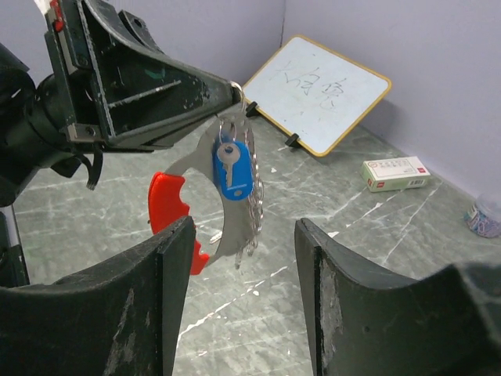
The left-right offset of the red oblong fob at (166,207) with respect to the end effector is 53 mm left.
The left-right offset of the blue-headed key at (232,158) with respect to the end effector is 12 mm left.
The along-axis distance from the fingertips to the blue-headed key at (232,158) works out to 53 mm.
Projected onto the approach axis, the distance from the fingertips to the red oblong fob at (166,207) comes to 30 mm.
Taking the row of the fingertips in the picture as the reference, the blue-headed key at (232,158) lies above it.
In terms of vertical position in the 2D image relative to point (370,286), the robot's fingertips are further up.
